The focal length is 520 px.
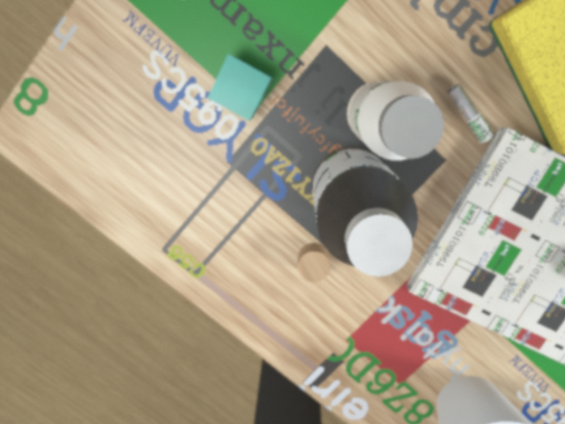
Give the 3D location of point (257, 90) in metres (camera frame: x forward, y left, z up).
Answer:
(0.342, 0.016, 0.078)

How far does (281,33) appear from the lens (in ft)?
1.188

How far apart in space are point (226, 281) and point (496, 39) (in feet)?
0.847

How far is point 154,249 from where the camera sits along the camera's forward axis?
402mm

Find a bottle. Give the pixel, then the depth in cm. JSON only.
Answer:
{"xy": [363, 212], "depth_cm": 24.9}

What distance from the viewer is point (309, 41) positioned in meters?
0.363

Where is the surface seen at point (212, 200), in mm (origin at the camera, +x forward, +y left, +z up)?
(392, 53, 8)

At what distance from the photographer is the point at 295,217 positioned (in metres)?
0.393

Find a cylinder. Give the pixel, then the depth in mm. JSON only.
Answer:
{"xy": [313, 262], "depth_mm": 379}

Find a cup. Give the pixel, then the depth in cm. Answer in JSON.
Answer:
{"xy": [471, 415], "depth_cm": 36.4}

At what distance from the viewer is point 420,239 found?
1.293 ft

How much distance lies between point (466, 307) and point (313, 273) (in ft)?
0.397

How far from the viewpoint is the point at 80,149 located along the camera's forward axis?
0.385 m

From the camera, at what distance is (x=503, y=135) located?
0.366 meters

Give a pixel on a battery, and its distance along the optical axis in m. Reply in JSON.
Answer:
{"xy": [470, 112], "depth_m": 0.360}

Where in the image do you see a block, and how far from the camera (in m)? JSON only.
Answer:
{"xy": [240, 88], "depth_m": 0.342}

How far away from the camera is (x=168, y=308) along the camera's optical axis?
49.64 inches
